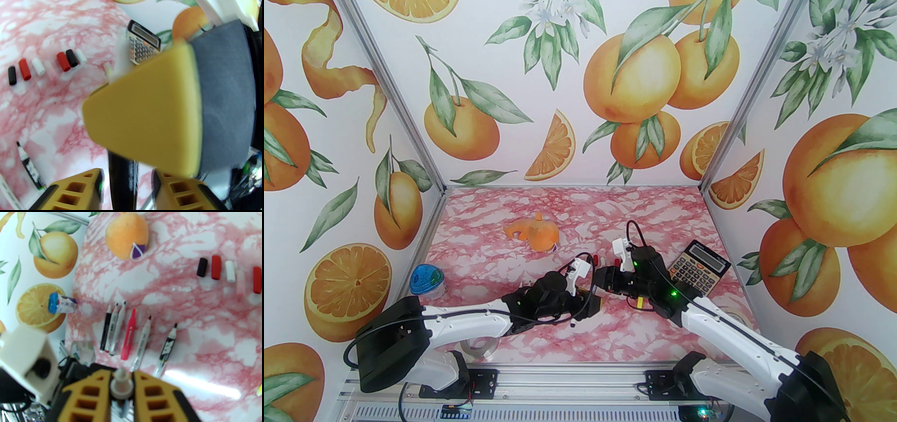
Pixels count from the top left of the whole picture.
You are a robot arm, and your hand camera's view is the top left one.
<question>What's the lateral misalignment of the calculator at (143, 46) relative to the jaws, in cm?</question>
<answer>7.3 cm to the right</answer>
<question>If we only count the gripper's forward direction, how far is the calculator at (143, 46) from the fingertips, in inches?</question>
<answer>about 14.8 in</answer>
